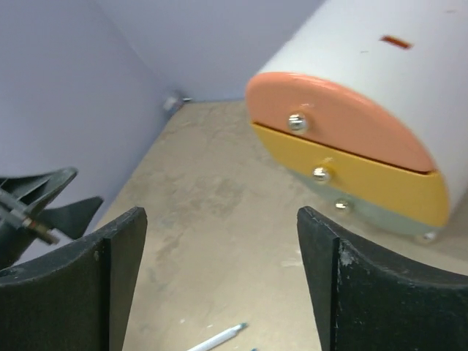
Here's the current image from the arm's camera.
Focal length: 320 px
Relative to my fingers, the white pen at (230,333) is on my right.
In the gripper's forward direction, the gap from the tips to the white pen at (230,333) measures 25 mm.
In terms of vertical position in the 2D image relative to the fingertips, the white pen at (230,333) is further down.
